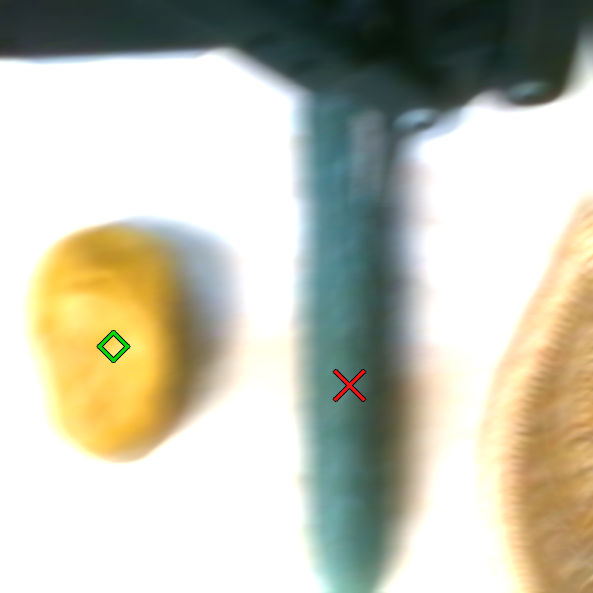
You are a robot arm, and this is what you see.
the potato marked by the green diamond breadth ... 61 millimeters.
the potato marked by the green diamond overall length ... 92 millimeters.
